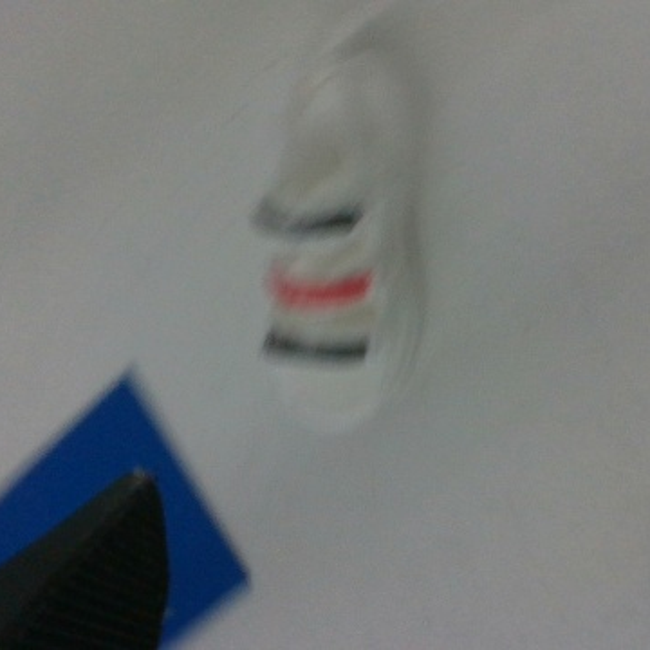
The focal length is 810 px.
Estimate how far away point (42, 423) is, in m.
0.36
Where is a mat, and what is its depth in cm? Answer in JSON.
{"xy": [105, 445], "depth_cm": 35.1}
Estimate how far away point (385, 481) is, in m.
0.31
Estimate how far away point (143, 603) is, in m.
0.11
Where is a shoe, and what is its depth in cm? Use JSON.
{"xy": [336, 262], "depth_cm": 27.0}
